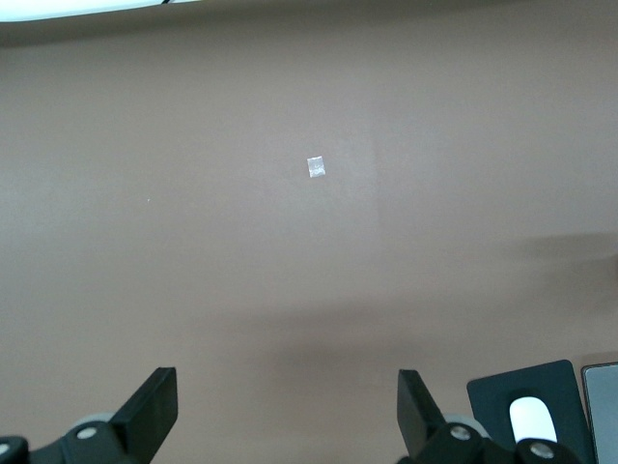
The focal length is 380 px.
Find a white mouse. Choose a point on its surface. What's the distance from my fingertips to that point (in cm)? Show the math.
Where the fingertips would meet: at (288, 377), depth: about 16.4 cm
White mouse: at (531, 418), depth: about 55.4 cm
Ahead = object depth - fingertip depth = 55.4 - 16.4 = 39.0 cm
Right of the fingertips: about 33.8 cm
Down from the fingertips: about 20.9 cm
Total distance = sqrt(ahead^2 + right^2 + down^2) = sqrt(39.0^2 + 33.8^2 + 20.9^2) = 55.7 cm
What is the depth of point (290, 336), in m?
0.597
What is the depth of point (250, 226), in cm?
59.5
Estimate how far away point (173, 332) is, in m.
0.612
